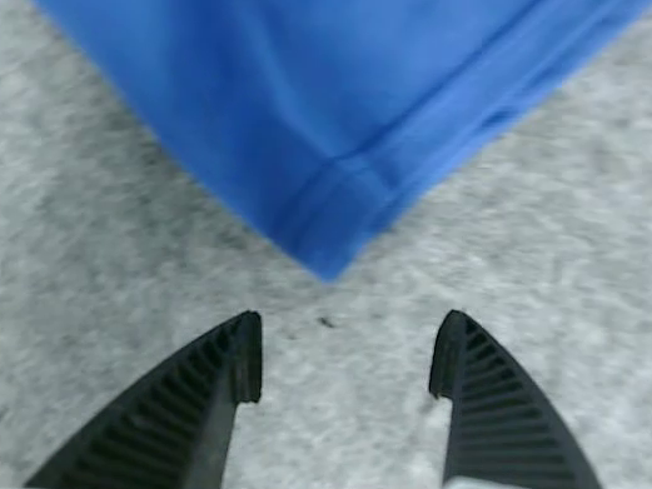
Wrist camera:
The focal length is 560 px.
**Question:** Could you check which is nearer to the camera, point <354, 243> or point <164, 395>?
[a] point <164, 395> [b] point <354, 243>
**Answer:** [a]

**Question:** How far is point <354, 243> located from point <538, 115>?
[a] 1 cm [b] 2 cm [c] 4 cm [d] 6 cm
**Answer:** [d]

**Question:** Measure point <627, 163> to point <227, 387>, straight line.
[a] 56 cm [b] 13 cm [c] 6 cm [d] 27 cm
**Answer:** [b]

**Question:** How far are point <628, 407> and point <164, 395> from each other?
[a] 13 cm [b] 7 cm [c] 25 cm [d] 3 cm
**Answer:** [a]

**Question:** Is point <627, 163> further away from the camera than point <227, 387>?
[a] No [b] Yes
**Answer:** [b]

